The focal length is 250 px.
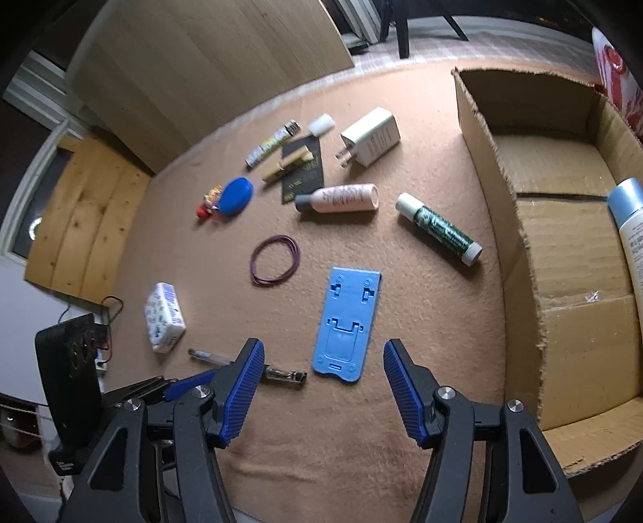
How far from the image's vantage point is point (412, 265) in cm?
16.7

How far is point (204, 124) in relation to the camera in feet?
1.292

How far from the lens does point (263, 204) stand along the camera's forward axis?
25.4 centimetres

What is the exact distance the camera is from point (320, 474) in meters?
0.146

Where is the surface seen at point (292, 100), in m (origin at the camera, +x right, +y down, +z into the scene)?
(-0.047, -0.275, 0.310)

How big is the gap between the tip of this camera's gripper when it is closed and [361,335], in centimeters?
4.2

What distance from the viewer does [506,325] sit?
12.5cm

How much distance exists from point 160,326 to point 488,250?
325 mm

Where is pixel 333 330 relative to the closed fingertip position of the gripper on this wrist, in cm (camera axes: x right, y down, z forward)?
(0.6, -0.1, 4.4)

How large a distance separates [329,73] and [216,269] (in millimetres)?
351

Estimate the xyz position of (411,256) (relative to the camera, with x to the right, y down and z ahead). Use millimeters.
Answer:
(63, -16, 168)

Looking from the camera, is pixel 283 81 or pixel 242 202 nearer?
pixel 242 202

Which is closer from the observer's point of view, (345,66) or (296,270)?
(296,270)

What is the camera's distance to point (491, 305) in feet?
0.439

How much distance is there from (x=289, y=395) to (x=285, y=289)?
0.285 feet

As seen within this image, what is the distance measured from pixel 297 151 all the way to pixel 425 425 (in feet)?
0.853

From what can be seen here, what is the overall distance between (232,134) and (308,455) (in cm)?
45.7

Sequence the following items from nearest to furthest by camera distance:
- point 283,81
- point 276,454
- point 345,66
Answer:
point 276,454 → point 345,66 → point 283,81

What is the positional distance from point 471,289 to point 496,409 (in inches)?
3.68

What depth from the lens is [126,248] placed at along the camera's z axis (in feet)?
1.508

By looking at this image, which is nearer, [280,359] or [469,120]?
[469,120]

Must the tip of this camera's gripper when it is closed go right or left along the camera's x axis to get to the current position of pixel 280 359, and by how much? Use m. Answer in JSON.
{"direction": "left", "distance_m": 0.035}

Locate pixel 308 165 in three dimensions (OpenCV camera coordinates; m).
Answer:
(-0.015, -0.119, 0.242)

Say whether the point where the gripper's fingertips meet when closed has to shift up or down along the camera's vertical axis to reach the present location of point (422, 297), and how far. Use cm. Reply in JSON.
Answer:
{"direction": "up", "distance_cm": 2.4}

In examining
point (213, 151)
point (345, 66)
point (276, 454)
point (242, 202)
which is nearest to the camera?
point (276, 454)

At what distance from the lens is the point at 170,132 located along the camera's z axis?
15.83 inches

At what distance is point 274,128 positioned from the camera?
299mm
